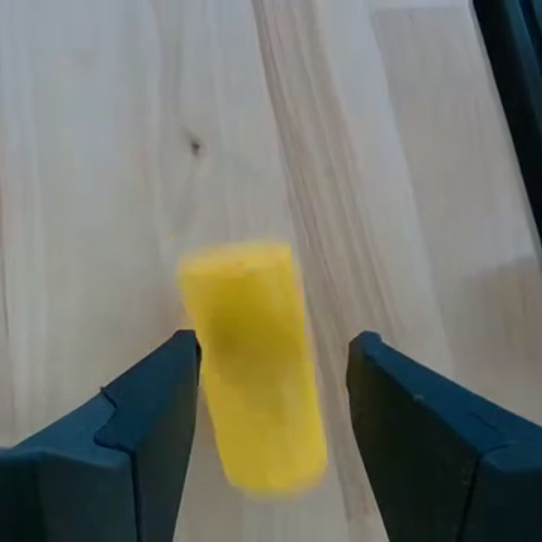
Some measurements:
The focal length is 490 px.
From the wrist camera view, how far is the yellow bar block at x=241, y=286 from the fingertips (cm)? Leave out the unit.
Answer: 2.4
